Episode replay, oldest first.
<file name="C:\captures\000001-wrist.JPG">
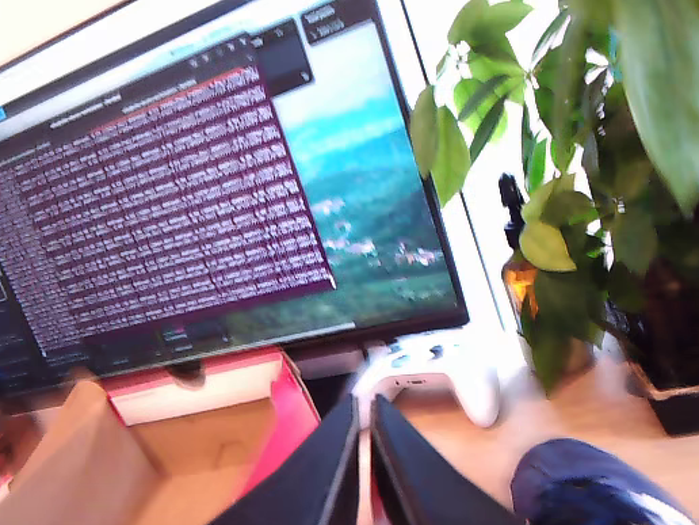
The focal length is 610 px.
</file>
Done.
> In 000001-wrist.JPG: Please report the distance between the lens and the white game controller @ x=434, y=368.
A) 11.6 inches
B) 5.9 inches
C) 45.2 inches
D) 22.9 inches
D
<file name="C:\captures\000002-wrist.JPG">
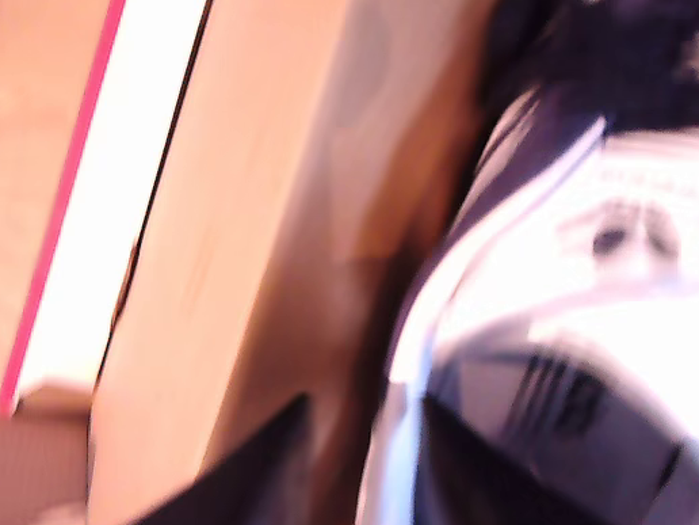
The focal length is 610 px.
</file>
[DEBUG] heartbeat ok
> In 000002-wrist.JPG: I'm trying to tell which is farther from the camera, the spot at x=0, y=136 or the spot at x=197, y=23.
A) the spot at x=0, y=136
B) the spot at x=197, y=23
A
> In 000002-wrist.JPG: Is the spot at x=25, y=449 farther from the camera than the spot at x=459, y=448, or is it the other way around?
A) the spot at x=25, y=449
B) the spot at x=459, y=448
A
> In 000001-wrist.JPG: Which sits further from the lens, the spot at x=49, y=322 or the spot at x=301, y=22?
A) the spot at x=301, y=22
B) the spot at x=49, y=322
B
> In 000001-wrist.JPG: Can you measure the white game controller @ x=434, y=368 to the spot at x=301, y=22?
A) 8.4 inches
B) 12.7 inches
B
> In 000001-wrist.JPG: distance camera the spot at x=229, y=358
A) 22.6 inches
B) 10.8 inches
A
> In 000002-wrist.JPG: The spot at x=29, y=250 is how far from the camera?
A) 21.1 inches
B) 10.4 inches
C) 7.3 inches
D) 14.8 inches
D
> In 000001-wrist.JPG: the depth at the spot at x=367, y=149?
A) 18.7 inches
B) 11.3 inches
A
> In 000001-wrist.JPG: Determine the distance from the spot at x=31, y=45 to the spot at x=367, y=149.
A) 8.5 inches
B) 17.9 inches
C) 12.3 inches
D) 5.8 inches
C
